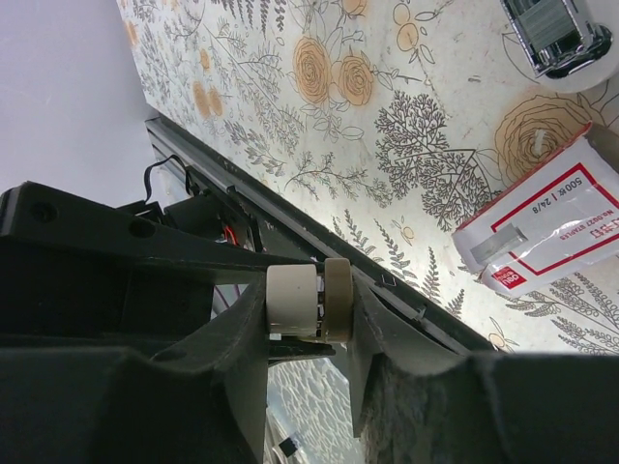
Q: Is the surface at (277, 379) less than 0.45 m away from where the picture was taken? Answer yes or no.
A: no
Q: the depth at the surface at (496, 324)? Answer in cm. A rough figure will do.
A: 19
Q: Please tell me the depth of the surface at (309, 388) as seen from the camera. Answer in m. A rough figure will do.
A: 0.48
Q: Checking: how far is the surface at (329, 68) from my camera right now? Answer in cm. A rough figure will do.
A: 22
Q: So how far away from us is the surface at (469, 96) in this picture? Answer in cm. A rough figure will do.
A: 16
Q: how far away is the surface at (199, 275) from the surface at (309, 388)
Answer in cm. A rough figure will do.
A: 36
